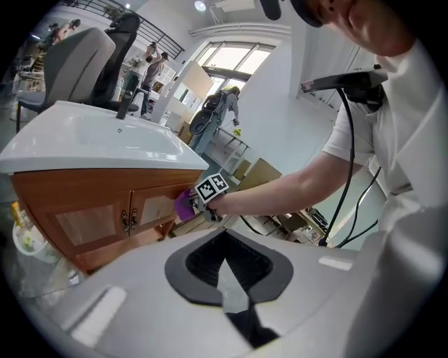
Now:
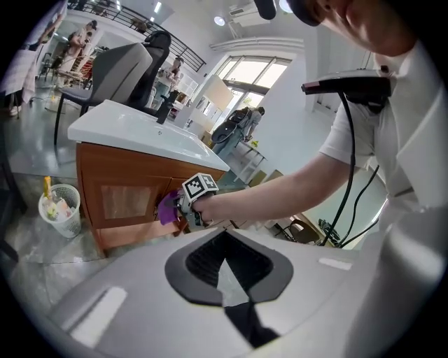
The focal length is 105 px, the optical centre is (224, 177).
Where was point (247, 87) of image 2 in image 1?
[228, 74]
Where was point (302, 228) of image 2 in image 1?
[290, 216]
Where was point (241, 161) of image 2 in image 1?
[225, 151]
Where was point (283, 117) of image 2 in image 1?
[267, 104]
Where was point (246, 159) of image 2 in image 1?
[230, 149]
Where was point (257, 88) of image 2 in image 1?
[238, 74]
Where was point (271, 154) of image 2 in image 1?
[255, 142]
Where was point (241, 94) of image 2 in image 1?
[222, 80]
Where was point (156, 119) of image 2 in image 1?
[116, 113]
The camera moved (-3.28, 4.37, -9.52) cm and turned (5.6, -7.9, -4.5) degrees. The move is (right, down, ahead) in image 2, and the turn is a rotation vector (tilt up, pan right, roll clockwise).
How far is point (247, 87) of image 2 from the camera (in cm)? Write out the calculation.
Same point in image 1: (228, 74)
Lens distortion: too large to triangulate
Estimated depth ~ 337.0 cm
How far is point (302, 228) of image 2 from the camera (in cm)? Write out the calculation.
Same point in image 1: (290, 216)
Lens distortion: too large to triangulate
Estimated depth ~ 152.3 cm
